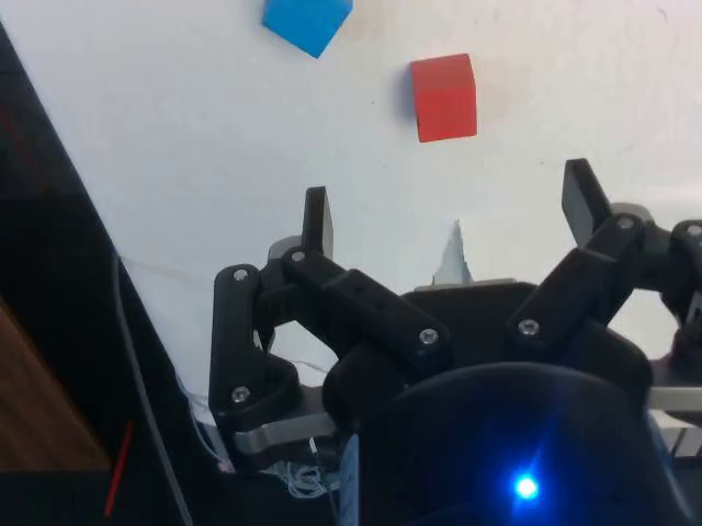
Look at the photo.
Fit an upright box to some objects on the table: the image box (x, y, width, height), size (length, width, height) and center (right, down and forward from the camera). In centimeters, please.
red cube: [411, 54, 66, 88], [4.9, 4.8, 5.3], [7.7, -14.0, 56.0] cm

